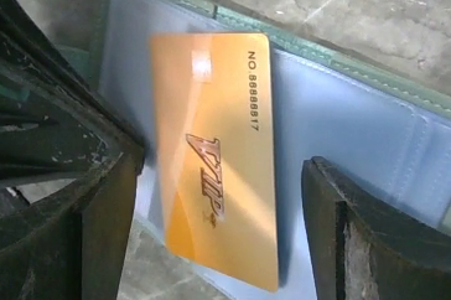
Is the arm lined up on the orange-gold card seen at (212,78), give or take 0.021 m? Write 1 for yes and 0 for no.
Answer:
1
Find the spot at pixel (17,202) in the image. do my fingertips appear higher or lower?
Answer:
The fingertips are higher in the image.
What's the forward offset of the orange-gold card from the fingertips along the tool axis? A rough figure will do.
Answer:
Around 0.03 m to go.
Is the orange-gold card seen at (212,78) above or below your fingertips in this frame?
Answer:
In the frame, the orange-gold card seen at (212,78) is above the fingertips.
